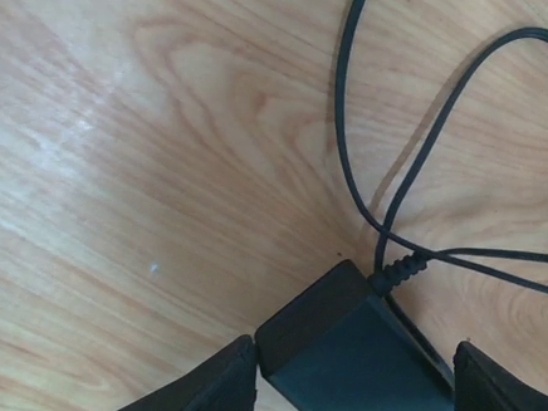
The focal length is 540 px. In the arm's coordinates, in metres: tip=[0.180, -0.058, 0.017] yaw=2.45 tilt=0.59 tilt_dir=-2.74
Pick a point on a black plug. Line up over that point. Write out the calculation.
Black plug: at (347, 366)
Going straight down, the gripper lands at: (352, 348)
Error right in the picture ~ -0.005 m
Error up in the picture ~ 0.001 m
Picture right, in the arm's axes = (cos(yaw), sin(yaw)) = (cos(2.45), sin(2.45)) = (-0.770, 0.638)
Picture up, in the arm's axes = (-sin(yaw), cos(yaw)) = (-0.638, -0.770)
Move = error right * picture right + error up * picture up = -0.005 * (-0.770, 0.638) + 0.001 * (-0.638, -0.770) = (0.003, -0.004) m
New position = tip + move = (0.180, -0.058) + (0.003, -0.004) = (0.183, -0.062) m
Length of the move = sqrt(0.003**2 + (-0.004)**2) = 0.005 m
Lined up before the move (within 0.02 m)? 0.005 < 0.02, so yes
